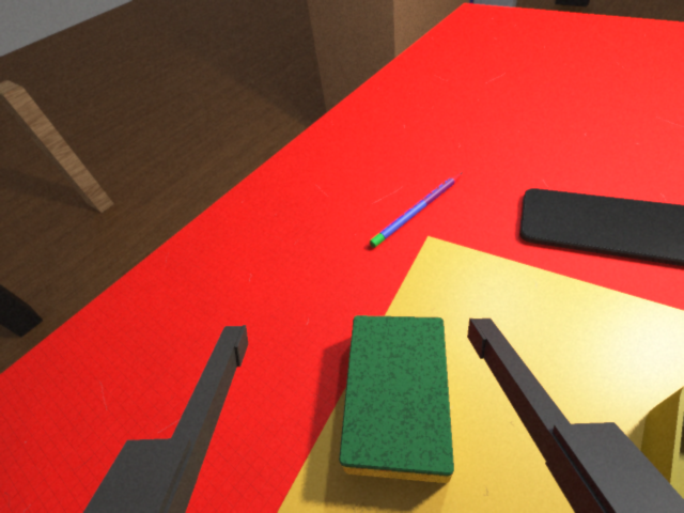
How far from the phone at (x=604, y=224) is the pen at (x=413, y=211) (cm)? ~17.6 cm
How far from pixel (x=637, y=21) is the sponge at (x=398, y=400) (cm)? ~74.5 cm
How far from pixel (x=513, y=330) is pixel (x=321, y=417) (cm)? ~16.7 cm
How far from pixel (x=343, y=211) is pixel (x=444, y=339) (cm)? ~19.8 cm
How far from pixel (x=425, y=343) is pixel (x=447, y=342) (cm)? ~3.8 cm
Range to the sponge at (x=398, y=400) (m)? ~0.259 m
